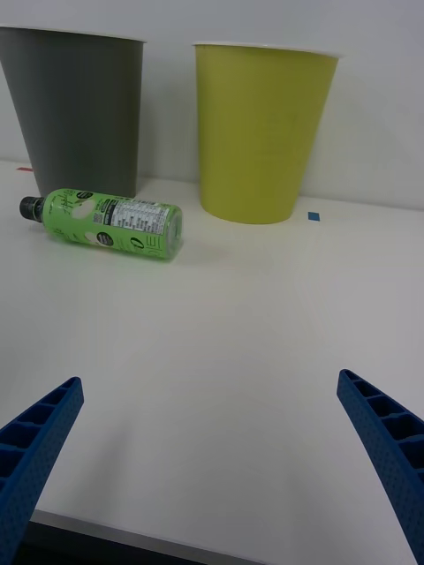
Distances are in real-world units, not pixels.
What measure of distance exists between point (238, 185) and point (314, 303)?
0.221 meters

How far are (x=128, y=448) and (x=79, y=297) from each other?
0.581 feet

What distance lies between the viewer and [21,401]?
239 mm

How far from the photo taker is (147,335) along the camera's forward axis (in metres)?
0.305

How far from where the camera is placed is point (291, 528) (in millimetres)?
184

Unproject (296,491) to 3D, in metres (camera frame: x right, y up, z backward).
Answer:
(0.050, -0.122, -0.201)

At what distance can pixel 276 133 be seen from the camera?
453mm

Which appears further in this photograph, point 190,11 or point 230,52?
point 190,11

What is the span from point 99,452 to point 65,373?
7.4 cm

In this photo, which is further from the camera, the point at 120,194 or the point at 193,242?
the point at 120,194

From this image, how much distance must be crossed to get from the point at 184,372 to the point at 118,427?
0.212 feet

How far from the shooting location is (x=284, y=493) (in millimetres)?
199

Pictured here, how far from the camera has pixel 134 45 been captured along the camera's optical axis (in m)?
0.456

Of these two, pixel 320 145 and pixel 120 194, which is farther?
pixel 320 145

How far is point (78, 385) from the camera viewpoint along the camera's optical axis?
0.143 metres

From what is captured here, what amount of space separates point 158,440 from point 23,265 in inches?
10.67

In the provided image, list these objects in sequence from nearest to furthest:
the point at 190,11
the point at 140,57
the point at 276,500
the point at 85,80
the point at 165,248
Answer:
the point at 276,500, the point at 165,248, the point at 85,80, the point at 140,57, the point at 190,11

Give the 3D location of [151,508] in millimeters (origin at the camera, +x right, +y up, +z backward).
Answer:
(-32, -123, -188)

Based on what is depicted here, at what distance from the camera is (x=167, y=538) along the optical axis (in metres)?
0.176

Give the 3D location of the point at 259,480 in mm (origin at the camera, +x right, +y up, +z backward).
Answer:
(29, -118, -205)

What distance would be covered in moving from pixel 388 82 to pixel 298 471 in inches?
23.75

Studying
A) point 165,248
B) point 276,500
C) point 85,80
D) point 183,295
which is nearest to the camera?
point 276,500

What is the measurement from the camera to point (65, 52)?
1.344 ft
